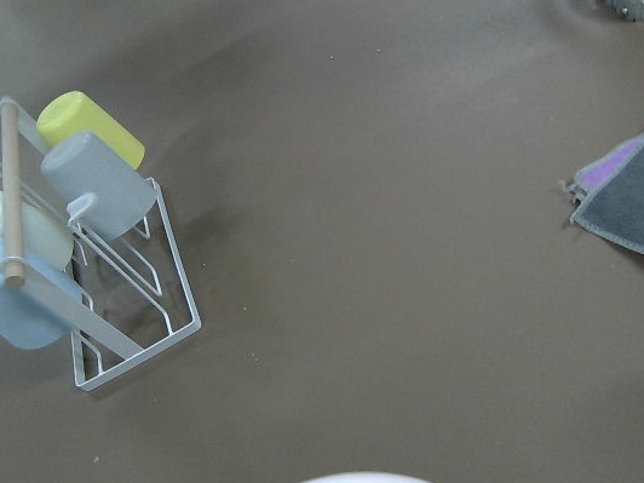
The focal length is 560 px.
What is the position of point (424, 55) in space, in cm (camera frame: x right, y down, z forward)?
(11.7, -21.4, 64.8)

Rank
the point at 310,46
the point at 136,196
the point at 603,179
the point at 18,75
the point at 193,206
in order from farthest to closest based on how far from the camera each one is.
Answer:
the point at 18,75
the point at 310,46
the point at 193,206
the point at 136,196
the point at 603,179

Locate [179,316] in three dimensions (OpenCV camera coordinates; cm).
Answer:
(-14.1, 7.4, 55.0)

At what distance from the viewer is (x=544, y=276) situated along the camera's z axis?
0.449m

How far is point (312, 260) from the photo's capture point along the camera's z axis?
534 mm

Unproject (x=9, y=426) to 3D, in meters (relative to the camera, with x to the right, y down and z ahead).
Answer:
(-0.308, 0.182, 0.542)

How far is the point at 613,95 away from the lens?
52.6 centimetres

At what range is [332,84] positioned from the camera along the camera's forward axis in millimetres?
673

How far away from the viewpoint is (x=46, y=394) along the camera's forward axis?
55.1 cm

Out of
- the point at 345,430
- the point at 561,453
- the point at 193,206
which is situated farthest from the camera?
the point at 193,206

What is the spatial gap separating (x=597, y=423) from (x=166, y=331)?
379 mm

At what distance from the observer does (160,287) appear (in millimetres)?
576

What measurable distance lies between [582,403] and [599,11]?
420mm

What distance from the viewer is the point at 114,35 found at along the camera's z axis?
93.6 cm

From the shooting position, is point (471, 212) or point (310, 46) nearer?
point (471, 212)

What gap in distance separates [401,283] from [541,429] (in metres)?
0.160

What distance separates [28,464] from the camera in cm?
51.0

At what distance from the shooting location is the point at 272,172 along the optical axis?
0.621 m

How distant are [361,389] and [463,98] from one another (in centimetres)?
32.4

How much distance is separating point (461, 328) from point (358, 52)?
0.392 meters

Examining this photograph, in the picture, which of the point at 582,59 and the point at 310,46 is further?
the point at 310,46

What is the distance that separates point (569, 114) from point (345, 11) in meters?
0.350

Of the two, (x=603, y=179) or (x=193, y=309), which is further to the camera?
(x=193, y=309)
